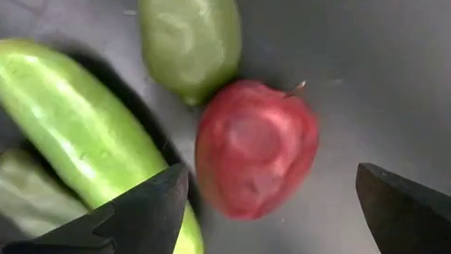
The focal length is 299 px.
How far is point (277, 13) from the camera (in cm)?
19.5
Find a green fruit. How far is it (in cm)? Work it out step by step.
Pixel: (189, 25)
Edge pixels: (141, 36), (241, 36)
Apparent size = 241 - 141 = 100 px
Actual size ≈ 5.3 cm
Distance = focal length * actual size / apparent size = 299 * 5.3 / 100 = 15.8 cm
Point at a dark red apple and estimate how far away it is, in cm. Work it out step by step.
Pixel: (255, 147)
Edge pixels: (227, 215), (276, 90)
Apparent size = sqrt((276 - 227)^2 + (215 - 90)^2) = 134 px
Actual size ≈ 7.4 cm
Distance = focal length * actual size / apparent size = 299 * 7.4 / 134 = 16.5 cm
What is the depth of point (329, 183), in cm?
22.5
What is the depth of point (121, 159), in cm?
16.6
